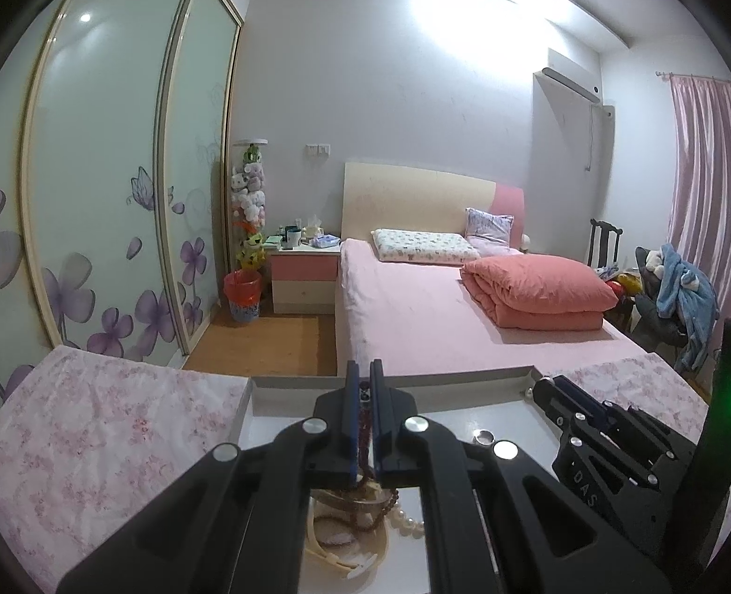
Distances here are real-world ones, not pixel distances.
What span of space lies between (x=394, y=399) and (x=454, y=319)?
1.097m

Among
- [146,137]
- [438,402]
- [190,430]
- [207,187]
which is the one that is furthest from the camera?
[207,187]

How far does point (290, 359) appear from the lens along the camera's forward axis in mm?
1493

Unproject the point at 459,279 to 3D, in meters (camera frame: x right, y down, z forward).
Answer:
(0.519, -0.096, 1.534)

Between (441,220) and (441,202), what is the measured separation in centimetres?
13.4

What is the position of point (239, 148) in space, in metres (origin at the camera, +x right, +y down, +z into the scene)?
(-0.876, -1.033, 1.671)

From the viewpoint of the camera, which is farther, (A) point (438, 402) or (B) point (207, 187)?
(B) point (207, 187)

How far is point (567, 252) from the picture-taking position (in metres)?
2.327

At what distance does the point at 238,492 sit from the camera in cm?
5.5

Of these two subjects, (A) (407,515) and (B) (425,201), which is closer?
(A) (407,515)

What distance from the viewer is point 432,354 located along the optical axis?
0.918 meters

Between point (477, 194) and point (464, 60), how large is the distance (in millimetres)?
1156

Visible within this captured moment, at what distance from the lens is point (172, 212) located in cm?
116.6

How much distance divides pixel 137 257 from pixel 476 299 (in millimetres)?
1563

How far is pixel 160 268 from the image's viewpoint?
114.6 centimetres

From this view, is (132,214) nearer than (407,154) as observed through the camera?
Yes

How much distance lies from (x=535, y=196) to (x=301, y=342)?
223.4 cm

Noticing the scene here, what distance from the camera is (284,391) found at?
0.264 m

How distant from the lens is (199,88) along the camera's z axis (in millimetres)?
1126

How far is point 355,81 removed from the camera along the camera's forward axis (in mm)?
1642

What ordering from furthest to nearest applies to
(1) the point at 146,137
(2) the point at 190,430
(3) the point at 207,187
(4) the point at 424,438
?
(3) the point at 207,187 → (1) the point at 146,137 → (2) the point at 190,430 → (4) the point at 424,438

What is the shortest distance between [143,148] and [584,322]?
2.124 m

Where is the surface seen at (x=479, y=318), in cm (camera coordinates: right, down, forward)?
(47.9, 9.0, 114.9)
